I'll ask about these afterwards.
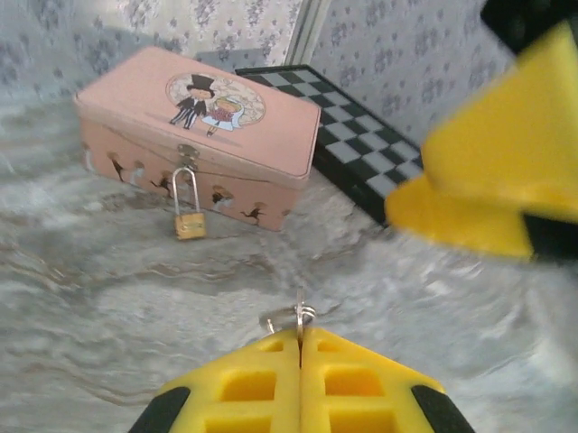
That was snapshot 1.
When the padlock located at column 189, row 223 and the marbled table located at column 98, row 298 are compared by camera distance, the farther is the padlock.
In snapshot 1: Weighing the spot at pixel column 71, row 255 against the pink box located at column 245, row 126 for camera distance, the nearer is the spot at pixel column 71, row 255.
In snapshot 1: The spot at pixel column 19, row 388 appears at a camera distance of 24.0 centimetres.
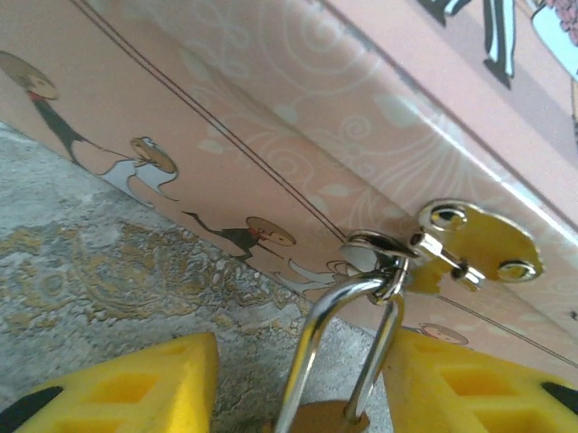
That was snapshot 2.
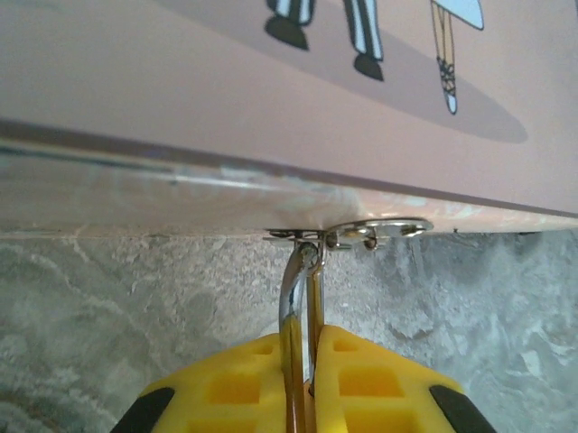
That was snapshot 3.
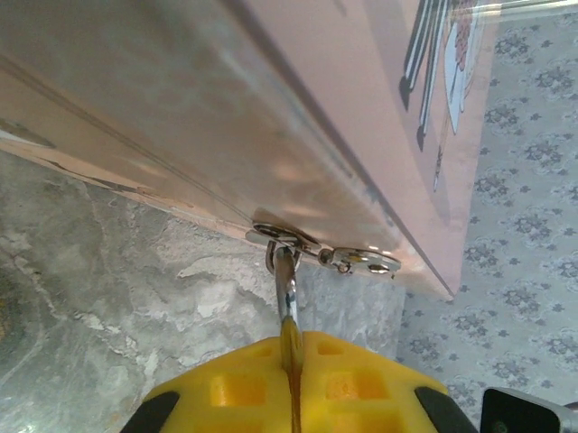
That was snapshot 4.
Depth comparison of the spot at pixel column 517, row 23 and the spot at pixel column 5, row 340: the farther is the spot at pixel column 517, row 23.
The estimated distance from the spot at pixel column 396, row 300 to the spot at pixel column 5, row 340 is 46.8 centimetres.
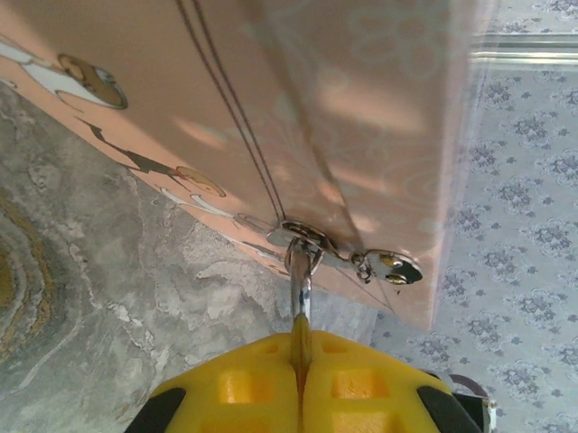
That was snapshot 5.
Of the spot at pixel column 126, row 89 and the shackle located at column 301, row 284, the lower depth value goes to the spot at pixel column 126, row 89.
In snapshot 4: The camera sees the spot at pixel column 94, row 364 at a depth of 10.8 centimetres.
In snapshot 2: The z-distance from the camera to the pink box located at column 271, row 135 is 5.6 centimetres.
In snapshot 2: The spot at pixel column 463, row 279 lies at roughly 6.2 centimetres from the camera.
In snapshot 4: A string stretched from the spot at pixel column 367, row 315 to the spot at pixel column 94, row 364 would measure 30.1 centimetres.
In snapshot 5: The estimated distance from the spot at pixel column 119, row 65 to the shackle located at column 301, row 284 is 5.6 centimetres.
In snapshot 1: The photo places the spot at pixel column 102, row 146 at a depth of 36.7 centimetres.
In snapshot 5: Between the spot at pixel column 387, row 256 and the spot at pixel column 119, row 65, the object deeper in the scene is the spot at pixel column 387, row 256.
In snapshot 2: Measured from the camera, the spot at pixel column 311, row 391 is 11.2 centimetres away.
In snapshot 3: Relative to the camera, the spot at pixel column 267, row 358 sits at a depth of 7.4 centimetres.
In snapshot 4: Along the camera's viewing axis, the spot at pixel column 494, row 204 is 57.3 centimetres out.
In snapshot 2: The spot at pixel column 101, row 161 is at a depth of 8.8 centimetres.
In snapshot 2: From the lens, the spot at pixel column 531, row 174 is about 4.8 centimetres away.
